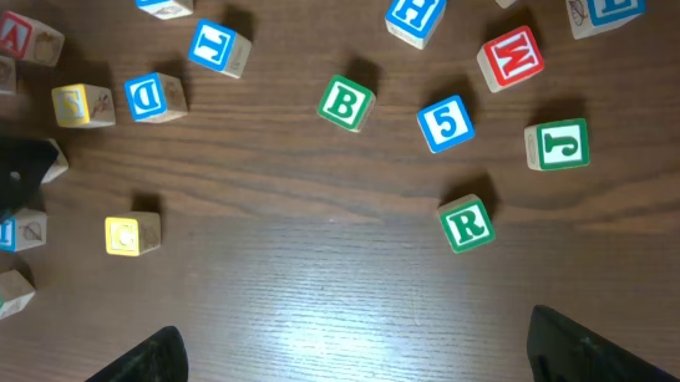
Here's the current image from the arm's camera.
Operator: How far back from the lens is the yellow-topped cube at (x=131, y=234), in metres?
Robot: Approx. 0.322 metres
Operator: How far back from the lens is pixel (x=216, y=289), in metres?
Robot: Approx. 0.347 metres
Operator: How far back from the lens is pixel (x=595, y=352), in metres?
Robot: Approx. 0.069 metres
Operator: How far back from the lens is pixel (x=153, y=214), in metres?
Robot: Approx. 0.344 metres
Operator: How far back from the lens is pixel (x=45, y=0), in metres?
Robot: Approx. 0.347 metres
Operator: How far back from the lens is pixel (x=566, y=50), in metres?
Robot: Approx. 0.278 metres
